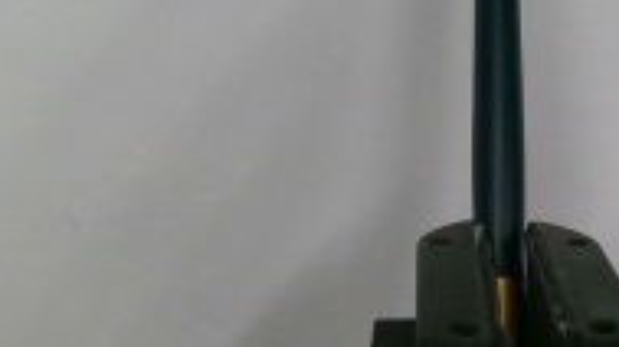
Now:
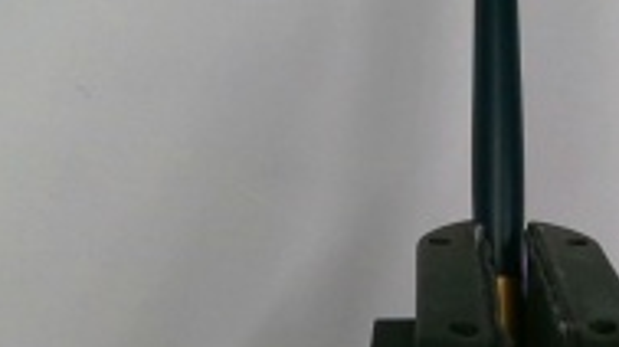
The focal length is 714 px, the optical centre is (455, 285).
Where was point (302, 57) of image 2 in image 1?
[332, 205]
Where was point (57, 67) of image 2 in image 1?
[45, 189]
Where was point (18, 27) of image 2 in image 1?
[3, 137]
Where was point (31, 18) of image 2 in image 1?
[20, 127]
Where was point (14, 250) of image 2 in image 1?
out of view
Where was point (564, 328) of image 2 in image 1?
on the gripper
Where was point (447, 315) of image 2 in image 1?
on the gripper
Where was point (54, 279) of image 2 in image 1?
out of view
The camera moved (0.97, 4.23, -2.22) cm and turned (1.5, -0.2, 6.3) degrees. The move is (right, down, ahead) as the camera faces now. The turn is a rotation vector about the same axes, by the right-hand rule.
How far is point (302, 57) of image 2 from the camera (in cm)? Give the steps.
Match in image 1: (332, 205)
Lens distortion: small
Corrected for the turn = (332, 205) rotated by (-1.5, 0.2, -6.3) degrees = (328, 238)
Parallax in y = 238 - 57 = 181 px
Pixels from centre = 238 - 285 = -47 px
Depth = (focal length * move down - pixels from centre * move ahead) / parallax = (714 * 4.23 - (-47) * (-2.22)) / 181 = (3020.22 - 104.34) / 181 = 2915.88 / 181 = 16.1 cm
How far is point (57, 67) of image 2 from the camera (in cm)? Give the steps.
Match in image 1: (45, 189)
Lens distortion: small
Corrected for the turn = (45, 189) rotated by (-1.5, 0.2, -6.3) degrees = (42, 253)
Parallax in y = 253 - 67 = 186 px
Pixels from centre = 253 - 285 = -32 px
Depth = (focal length * move down - pixels from centre * move ahead) / parallax = (714 * 4.23 - (-32) * (-2.22)) / 186 = (3020.22 - 71.04) / 186 = 2949.18 / 186 = 15.9 cm
